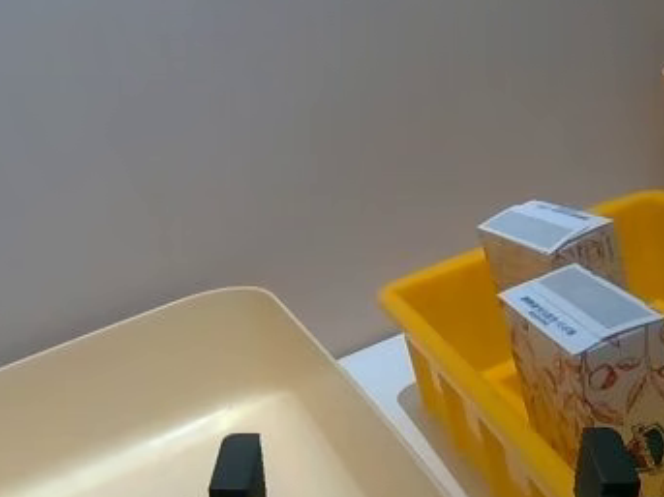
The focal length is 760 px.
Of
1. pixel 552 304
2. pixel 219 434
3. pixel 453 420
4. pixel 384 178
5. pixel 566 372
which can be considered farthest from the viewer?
pixel 384 178

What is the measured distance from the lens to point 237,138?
0.46 meters

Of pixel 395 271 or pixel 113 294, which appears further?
pixel 395 271

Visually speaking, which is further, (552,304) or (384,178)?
(384,178)

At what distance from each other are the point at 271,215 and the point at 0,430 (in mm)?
199

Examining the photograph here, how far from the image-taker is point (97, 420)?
45.5 cm

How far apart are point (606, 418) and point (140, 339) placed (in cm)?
29.2

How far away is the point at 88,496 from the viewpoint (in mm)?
433

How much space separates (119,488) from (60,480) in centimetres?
4.0

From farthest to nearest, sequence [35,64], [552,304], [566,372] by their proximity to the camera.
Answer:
[35,64] > [552,304] > [566,372]

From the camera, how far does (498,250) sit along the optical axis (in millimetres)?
361

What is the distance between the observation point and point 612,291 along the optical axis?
0.867ft

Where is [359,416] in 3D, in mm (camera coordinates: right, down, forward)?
(11, 69, 310)

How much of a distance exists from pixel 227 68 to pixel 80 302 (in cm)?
16.0

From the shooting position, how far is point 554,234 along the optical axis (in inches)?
12.91

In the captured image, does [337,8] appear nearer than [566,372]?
No

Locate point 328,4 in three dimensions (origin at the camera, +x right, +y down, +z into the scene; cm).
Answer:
(-0.1, -14.0, 45.5)

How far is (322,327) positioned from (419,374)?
118 millimetres

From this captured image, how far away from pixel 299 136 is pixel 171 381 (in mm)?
167

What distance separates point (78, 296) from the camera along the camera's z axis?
455mm

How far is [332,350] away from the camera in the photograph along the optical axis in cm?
51.2

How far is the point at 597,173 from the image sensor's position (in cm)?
53.9

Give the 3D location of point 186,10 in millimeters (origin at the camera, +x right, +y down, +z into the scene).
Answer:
(-78, -129, 434)
